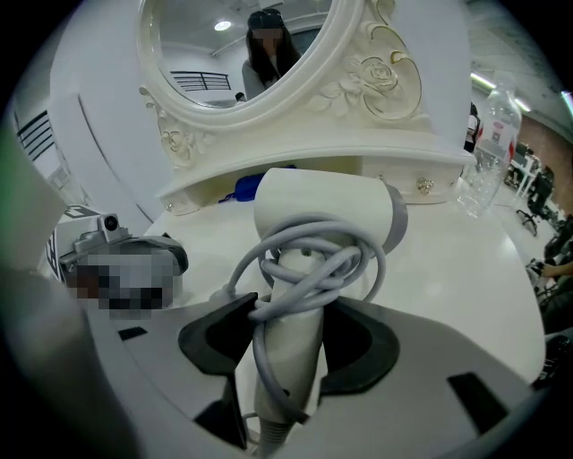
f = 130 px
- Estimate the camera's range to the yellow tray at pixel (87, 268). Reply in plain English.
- There isn't a yellow tray in this view.
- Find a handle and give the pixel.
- (291, 345)
